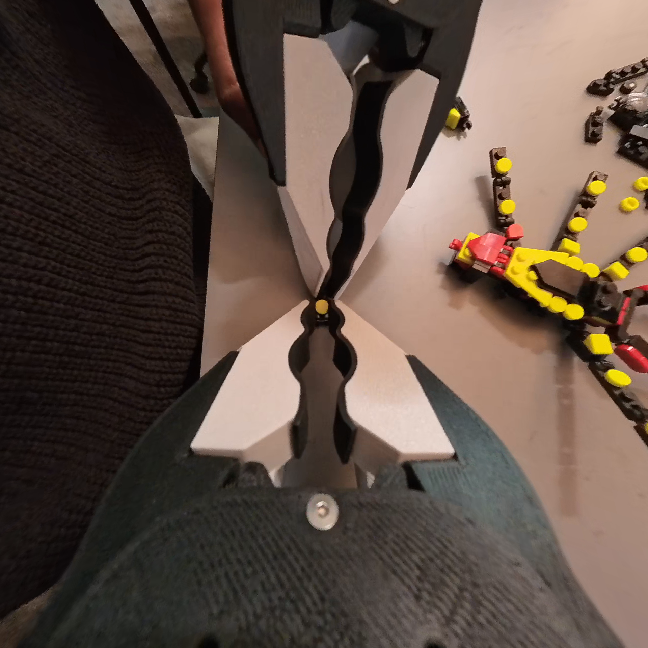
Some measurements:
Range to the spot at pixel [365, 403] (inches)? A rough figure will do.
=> 3 in
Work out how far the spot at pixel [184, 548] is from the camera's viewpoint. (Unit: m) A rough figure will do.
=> 0.05 m
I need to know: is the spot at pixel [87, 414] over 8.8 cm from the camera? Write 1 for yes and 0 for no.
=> 1
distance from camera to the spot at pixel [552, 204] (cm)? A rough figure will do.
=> 17 cm
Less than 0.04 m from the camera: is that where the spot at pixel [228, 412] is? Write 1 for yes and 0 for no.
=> 0
